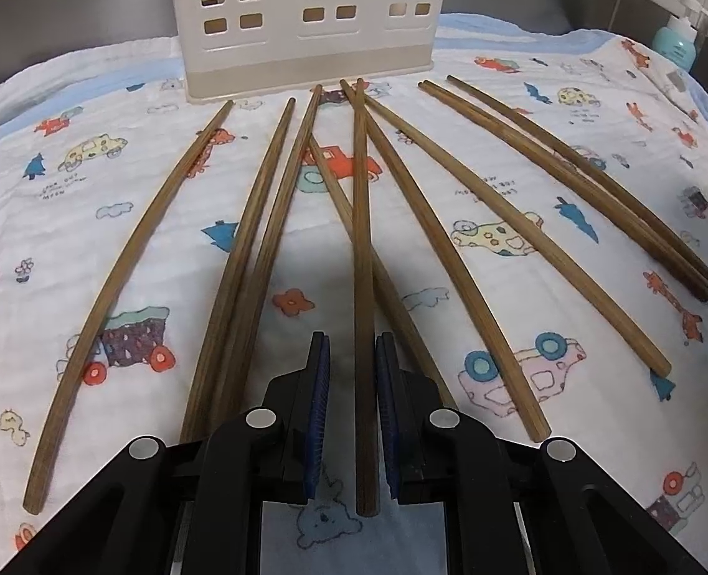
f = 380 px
Checking: how far is the surface at (164, 267) from my camera right now, in inches? Just the number.
5.8
What's the z-distance of the surface at (43, 320) from the camera, in inches? Just the number.
4.9
how far behind the surface at (175, 68), depth-wise, is the surface at (519, 22), in inches? Just the number.
5.2
